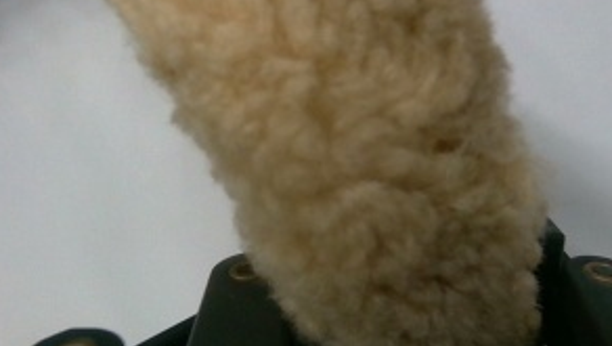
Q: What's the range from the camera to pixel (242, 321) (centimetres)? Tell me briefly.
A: Pixel (242, 321) lies at roughly 6.6 centimetres from the camera.
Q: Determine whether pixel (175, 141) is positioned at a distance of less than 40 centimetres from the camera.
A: Yes.
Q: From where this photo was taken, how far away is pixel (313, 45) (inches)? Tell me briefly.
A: Relative to the camera, pixel (313, 45) sits at a depth of 2.4 inches.
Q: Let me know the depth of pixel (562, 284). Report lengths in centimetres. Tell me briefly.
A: From the lens, pixel (562, 284) is about 7.1 centimetres away.
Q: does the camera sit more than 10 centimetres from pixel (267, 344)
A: No.
